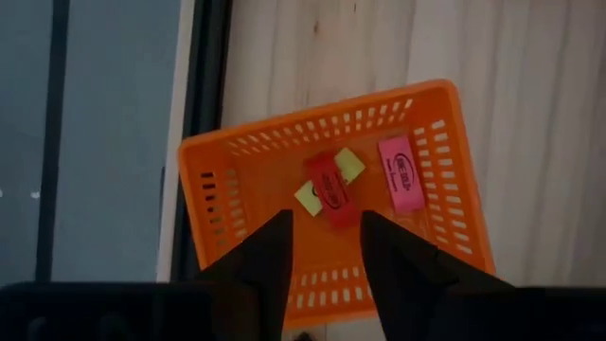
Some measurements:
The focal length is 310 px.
> Using the orange bin at [240, 161] as the anchor, say whether the yellow eraser at [350, 165] is right or left of it in the image. Format: JSON
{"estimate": "right"}
> If the red eraser at [342, 212] stays put, which way does the orange bin at [240, 161] go to reach it, right or left? Format: JSON
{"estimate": "right"}
> Quick check: is the red eraser at [342, 212] more than 0.91cm wide? Format: JSON
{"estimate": true}
